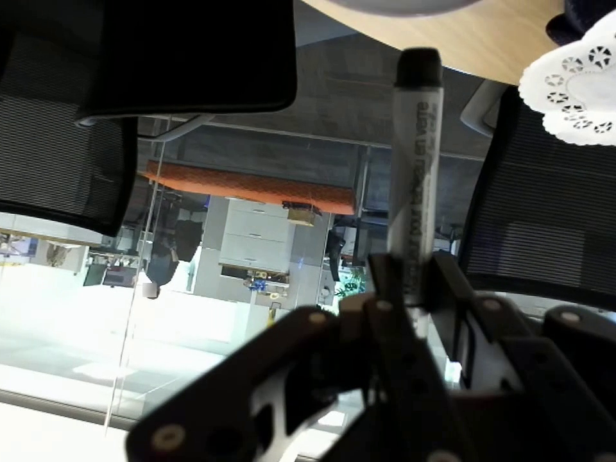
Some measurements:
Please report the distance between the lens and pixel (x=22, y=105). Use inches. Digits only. 49.5
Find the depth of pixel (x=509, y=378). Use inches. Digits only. 3.7
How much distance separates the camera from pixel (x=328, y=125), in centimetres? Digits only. 312.2
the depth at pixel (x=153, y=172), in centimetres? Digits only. 384.4
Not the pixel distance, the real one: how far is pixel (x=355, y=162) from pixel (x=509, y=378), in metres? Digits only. 3.512
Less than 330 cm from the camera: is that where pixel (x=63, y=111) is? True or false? True
